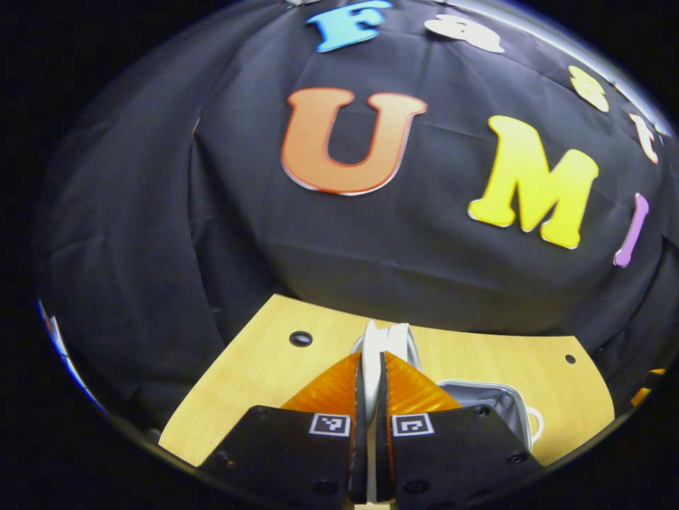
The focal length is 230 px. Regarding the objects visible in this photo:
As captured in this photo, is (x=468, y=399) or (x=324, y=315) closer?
(x=468, y=399)

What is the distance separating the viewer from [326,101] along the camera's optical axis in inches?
14.99

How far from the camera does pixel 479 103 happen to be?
0.996 ft

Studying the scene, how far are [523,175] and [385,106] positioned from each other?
1.122 ft

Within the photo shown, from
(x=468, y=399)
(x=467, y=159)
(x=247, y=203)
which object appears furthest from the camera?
(x=247, y=203)

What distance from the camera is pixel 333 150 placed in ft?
1.377

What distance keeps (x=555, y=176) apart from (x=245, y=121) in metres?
0.736

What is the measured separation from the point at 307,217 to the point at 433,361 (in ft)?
1.514

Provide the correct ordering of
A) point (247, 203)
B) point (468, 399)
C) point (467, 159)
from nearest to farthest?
point (468, 399) → point (467, 159) → point (247, 203)

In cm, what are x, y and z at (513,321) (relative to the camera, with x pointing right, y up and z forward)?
(48.3, -21.7, 46.6)

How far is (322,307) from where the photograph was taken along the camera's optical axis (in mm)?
559

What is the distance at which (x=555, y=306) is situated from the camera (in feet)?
1.338

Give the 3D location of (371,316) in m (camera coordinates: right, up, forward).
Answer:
(0.079, -0.178, 0.550)

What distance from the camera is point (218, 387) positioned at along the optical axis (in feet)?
0.918

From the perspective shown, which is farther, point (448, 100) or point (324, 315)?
point (324, 315)

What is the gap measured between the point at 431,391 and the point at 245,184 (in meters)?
0.527

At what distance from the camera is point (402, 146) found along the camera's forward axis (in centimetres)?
38.8

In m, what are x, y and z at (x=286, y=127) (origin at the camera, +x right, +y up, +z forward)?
(-0.130, 0.315, 0.416)

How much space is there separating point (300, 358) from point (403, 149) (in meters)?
0.509

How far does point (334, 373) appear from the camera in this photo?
0.100 meters

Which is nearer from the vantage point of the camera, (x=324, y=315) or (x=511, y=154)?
(x=511, y=154)

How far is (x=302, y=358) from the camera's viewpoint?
392 millimetres

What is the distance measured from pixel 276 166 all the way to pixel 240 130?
0.147 meters
